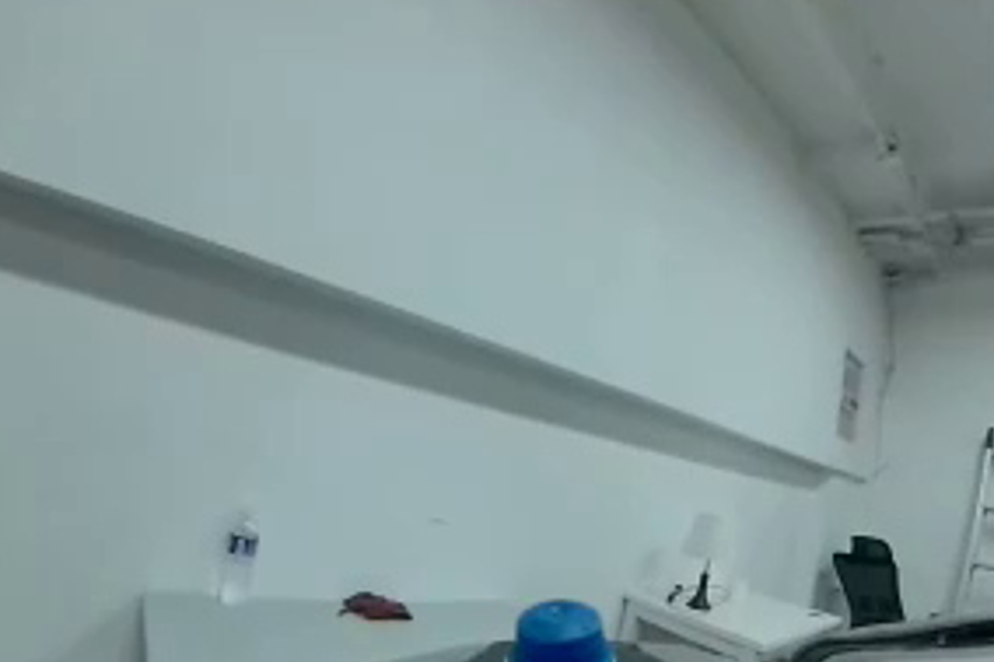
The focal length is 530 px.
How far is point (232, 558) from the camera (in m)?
0.942
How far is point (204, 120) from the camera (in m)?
0.740
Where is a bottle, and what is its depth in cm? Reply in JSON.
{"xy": [239, 558], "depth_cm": 94.9}
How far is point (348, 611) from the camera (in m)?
1.046
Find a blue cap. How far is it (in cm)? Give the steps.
Position in the image: (558, 646)
Opposite edges: (516, 646), (607, 646)
Size in the image = 607 − 516 = 91 px
Physical size ≈ 1.6 cm
Distance = focal length × physical size / size in the image = 530 × 1.6 / 91 = 9.3 cm
